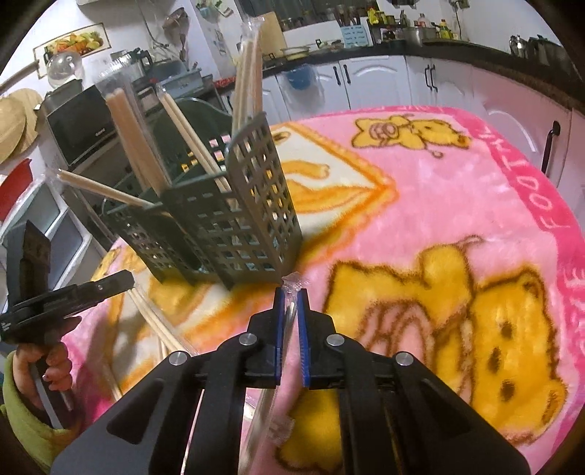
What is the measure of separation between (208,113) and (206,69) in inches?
73.30

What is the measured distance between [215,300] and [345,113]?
49.2 cm

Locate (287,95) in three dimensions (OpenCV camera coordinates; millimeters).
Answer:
(-20, -939, 1230)

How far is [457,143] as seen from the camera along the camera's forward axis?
25.3 cm

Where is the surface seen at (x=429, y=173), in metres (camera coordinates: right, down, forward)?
(0.169, -0.081, 0.227)

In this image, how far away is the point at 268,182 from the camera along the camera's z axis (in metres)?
0.156

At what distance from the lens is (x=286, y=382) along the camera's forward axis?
12.8 cm

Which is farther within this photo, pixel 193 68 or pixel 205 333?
pixel 193 68

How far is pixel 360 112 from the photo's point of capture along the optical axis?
44.5 cm

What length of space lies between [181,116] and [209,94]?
1499 mm

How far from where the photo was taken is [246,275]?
18.6 cm

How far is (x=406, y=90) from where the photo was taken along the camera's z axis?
997 mm

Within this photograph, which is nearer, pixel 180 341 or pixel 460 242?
pixel 460 242

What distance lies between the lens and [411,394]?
48mm

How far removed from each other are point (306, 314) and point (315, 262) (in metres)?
0.098

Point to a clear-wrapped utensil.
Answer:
(289, 318)

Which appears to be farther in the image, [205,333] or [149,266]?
[149,266]

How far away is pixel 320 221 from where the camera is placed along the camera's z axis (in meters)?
0.225
